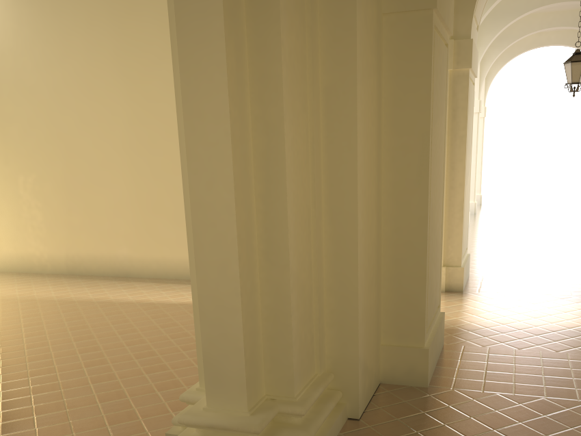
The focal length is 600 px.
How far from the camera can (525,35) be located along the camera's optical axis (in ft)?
70.6

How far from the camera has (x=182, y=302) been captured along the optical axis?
10.2m

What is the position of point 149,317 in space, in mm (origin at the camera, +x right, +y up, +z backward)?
(-2196, -1533, -9236)

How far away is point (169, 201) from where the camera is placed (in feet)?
39.4

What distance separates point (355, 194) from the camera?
5065 millimetres

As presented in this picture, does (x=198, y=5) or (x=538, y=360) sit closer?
(x=198, y=5)

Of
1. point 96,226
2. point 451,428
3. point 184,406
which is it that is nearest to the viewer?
point 451,428

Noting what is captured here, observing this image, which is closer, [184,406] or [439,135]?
[184,406]

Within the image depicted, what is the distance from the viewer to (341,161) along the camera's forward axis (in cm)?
508

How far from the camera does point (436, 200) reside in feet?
21.2

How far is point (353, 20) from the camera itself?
16.2ft

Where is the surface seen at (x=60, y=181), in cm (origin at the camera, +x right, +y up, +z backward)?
(-477, 72, -1285)

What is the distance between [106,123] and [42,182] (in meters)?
2.06

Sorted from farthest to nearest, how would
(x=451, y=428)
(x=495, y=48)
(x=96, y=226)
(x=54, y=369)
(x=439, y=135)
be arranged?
(x=495, y=48) > (x=96, y=226) > (x=54, y=369) > (x=439, y=135) > (x=451, y=428)

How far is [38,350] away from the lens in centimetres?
776

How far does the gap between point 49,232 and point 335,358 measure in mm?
9659

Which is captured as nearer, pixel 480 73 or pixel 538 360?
pixel 538 360

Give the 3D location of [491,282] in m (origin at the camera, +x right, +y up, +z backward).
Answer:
(3.67, -1.16, -10.84)

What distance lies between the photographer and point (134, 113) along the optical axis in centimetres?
1205

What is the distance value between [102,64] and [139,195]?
8.19 ft

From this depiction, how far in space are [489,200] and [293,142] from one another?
983 inches

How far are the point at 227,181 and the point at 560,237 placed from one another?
14.0m

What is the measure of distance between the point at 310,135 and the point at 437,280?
283cm
